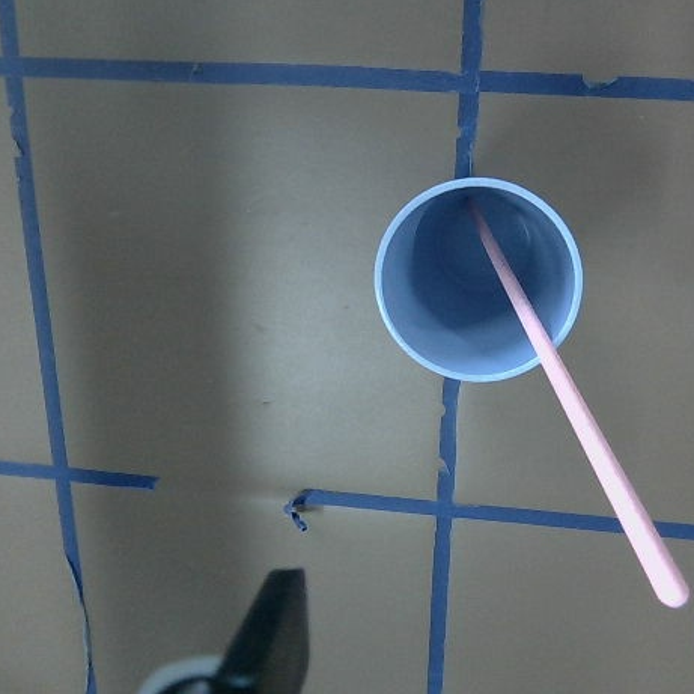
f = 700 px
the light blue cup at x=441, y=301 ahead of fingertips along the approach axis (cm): 19
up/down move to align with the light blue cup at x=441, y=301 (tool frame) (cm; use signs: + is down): -5
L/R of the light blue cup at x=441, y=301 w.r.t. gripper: left
